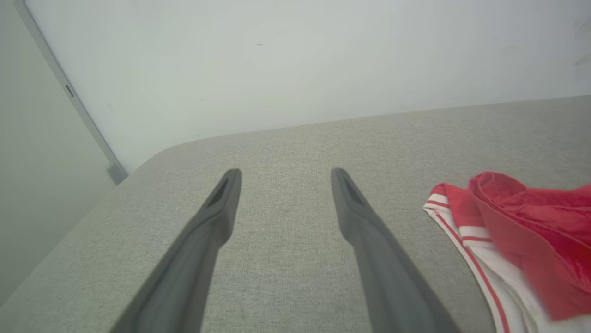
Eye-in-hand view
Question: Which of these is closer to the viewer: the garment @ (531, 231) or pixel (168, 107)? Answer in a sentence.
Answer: Between pixel (168, 107) and the garment @ (531, 231), the nearer to the camera turns out to be the garment @ (531, 231).

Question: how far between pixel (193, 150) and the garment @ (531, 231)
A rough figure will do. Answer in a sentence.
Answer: Taking depth into account, pixel (193, 150) and the garment @ (531, 231) are 508 millimeters apart.

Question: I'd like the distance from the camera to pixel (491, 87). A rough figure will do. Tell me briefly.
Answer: The distance between the lens and pixel (491, 87) is 609 millimeters.

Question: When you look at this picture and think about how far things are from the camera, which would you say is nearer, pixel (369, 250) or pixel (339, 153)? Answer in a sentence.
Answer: Checking pixel (369, 250) against pixel (339, 153), the one with less depth is pixel (369, 250).

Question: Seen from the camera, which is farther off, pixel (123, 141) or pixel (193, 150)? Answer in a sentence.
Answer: Of pixel (123, 141) and pixel (193, 150), the one farther from the camera is pixel (123, 141).

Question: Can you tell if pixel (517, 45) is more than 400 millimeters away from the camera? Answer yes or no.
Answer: yes

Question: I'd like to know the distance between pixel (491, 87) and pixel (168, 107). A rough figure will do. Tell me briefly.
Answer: Pixel (491, 87) and pixel (168, 107) sit about 947 millimeters from each other.

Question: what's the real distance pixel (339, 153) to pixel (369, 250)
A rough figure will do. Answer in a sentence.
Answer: Measured point to point, pixel (339, 153) and pixel (369, 250) are 292 millimeters apart.

